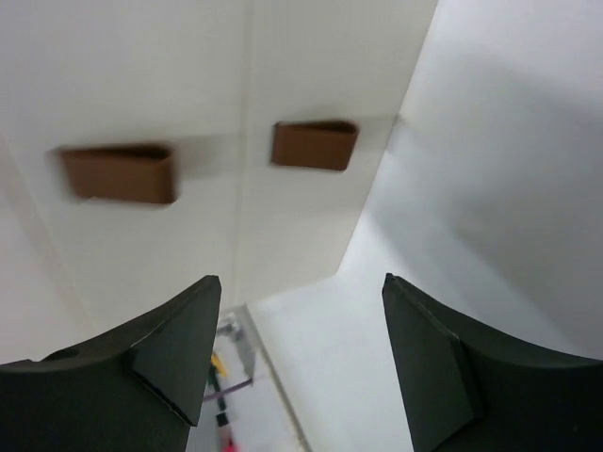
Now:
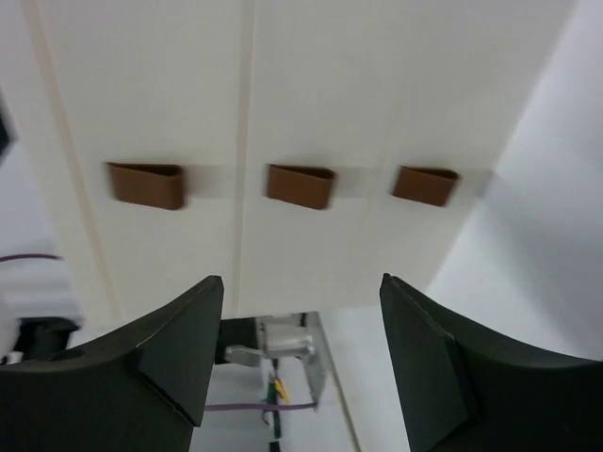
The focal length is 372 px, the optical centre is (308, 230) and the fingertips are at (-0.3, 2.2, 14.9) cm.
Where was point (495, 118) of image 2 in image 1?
[390, 43]
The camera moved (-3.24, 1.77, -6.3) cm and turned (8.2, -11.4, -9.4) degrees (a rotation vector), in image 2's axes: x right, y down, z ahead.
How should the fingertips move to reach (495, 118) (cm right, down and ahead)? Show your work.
In image 1: (390, 43)
Lens distortion: small
With the camera's turn undone = (390, 43) rotated by (-8.2, 11.4, 9.4) degrees = (491, 117)
Shift in x = 491 − 495 = -4 px, too small to triangulate
Depth ≈ 21.5 cm
Right of the camera ≈ 10.9 cm
Down from the camera ≈ -6.6 cm
From the fingertips = (right, down, depth) − fingertips = (10.9, -6.6, 21.5) − (-0.3, 2.2, 14.9) = (11.2, -8.8, 6.6) cm
Between the fingers? no
